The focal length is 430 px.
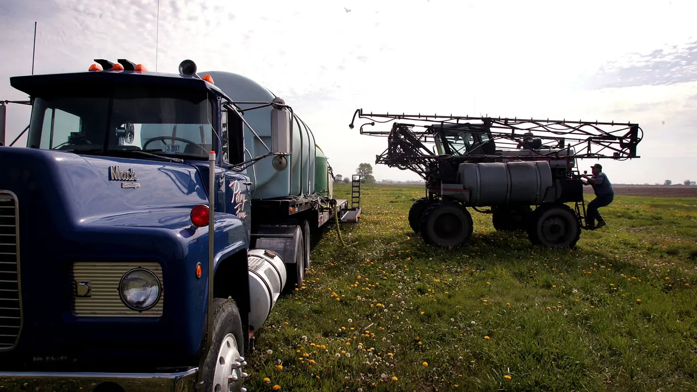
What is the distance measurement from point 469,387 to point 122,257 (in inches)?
119

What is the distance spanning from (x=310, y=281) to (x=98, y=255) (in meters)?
4.99

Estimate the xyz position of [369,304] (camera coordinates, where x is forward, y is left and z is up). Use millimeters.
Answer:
(5801, -287, -1472)

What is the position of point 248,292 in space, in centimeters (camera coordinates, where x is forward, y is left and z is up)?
(335, 78, -76)

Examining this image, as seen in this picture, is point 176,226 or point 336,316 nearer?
point 176,226

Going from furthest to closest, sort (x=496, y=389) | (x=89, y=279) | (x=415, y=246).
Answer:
1. (x=415, y=246)
2. (x=496, y=389)
3. (x=89, y=279)

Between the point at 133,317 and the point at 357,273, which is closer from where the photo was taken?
the point at 133,317

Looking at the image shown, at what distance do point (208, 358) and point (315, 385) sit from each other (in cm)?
148

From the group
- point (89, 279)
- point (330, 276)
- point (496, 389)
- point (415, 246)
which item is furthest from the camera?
point (415, 246)

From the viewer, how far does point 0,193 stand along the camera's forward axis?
6.67 feet

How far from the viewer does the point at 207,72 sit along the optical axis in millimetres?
6242

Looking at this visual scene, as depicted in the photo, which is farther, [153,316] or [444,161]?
[444,161]

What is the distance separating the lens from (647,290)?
642cm

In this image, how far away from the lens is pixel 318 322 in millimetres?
5145

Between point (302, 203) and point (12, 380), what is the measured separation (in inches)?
204

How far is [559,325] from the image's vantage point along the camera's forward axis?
492 cm

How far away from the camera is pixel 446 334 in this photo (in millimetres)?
4773

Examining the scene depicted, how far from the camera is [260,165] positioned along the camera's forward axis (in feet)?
21.2

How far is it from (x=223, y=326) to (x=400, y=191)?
5156cm

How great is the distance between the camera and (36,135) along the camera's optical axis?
358 centimetres

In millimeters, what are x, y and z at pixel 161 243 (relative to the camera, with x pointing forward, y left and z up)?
(2123, 929, -236)

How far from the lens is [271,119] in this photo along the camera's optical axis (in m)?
3.81

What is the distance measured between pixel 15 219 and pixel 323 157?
10.5m
